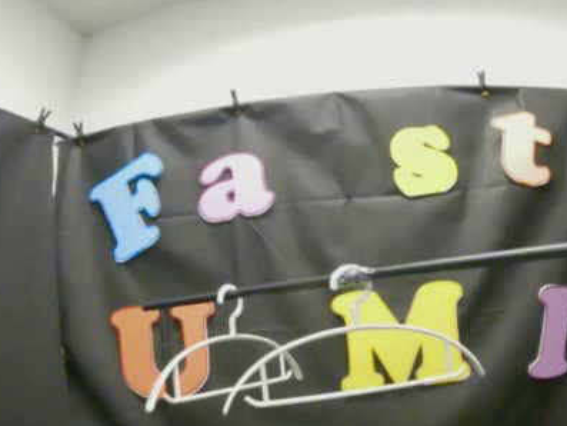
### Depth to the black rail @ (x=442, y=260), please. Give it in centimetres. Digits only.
51.2

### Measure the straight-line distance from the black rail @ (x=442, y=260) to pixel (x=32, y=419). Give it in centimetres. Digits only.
106.7

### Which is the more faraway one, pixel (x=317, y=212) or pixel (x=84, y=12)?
pixel (x=84, y=12)

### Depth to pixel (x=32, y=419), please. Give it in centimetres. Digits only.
92.8

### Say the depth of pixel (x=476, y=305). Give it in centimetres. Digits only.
102.4

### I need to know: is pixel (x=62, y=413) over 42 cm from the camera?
yes

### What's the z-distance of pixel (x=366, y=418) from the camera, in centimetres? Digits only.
98.3

